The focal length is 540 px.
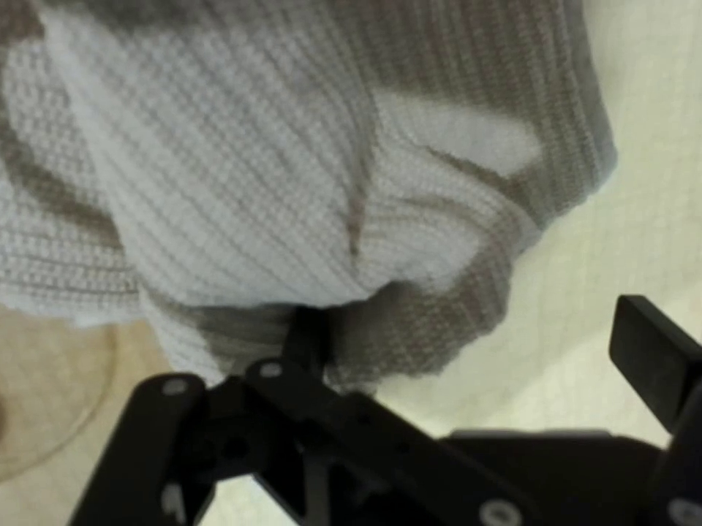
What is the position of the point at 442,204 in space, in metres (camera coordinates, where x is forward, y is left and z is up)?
(0.156, -0.027, 0.017)

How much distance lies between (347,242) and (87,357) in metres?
0.085

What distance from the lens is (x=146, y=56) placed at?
12.0cm

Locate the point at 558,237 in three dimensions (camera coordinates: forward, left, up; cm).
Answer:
(21.9, -8.6, 1.1)

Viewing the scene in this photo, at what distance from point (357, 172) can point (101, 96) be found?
2.49 inches

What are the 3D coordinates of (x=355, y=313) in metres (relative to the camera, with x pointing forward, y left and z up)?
(0.161, -0.001, -0.015)

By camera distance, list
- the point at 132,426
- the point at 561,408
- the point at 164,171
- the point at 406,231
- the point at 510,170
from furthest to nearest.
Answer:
the point at 561,408 > the point at 510,170 > the point at 406,231 > the point at 164,171 > the point at 132,426

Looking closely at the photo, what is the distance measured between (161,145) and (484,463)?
9.7 cm

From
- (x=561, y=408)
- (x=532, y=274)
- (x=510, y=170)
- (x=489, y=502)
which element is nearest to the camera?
(x=489, y=502)

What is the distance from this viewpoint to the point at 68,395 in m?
0.163

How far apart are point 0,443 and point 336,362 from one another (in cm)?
10.0

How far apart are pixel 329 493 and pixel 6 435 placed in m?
0.115

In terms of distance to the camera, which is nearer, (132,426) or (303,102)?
(132,426)

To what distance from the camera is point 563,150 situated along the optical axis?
7.00 inches

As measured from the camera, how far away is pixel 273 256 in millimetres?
139

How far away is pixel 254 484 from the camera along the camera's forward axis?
206mm

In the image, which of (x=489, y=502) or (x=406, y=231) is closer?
(x=489, y=502)

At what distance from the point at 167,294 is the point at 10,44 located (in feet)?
0.214

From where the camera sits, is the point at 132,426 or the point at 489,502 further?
the point at 132,426

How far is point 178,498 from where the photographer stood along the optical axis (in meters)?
0.086

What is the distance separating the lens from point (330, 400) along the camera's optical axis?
9.7cm

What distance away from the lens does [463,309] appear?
0.514 ft

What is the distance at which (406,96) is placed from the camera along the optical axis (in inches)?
5.89
